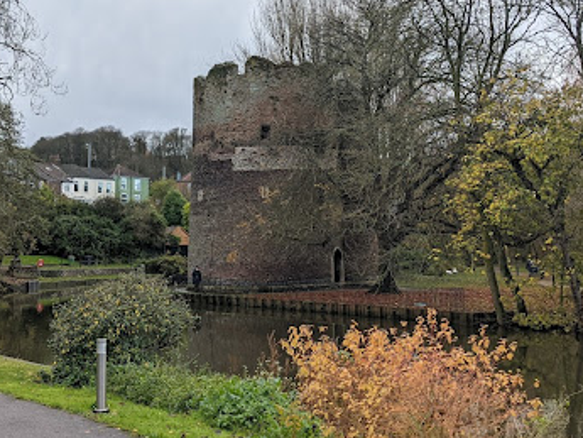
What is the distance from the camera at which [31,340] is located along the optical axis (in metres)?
18.6

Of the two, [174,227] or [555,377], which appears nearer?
[555,377]

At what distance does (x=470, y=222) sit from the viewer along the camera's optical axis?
19142 millimetres

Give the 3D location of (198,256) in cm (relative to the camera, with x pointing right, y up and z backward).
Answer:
(-407, -161, -3226)

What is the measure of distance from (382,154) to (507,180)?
4757 mm

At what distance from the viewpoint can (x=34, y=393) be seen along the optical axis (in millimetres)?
9015

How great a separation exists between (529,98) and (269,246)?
14832 mm

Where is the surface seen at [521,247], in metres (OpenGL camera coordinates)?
(6.66, -0.82, -21.72)

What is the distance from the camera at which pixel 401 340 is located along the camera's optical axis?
696 centimetres

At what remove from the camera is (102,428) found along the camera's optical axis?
7418 millimetres

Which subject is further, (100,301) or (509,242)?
(509,242)

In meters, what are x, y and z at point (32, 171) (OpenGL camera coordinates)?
(-13.83, 2.53, -38.88)

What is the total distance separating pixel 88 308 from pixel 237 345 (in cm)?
857

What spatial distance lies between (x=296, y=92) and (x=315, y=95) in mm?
2868

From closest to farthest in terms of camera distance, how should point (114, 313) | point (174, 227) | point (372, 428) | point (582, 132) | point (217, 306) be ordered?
1. point (372, 428)
2. point (114, 313)
3. point (582, 132)
4. point (217, 306)
5. point (174, 227)

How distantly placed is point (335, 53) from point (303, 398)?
22142 millimetres

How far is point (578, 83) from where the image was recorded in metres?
21.8

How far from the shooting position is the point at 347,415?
6.70 meters

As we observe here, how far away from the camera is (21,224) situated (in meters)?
35.7

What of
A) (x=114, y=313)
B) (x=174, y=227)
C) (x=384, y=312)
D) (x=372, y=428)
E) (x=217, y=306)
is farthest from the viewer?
(x=174, y=227)

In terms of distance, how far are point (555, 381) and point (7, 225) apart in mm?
26836

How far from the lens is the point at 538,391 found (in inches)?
497
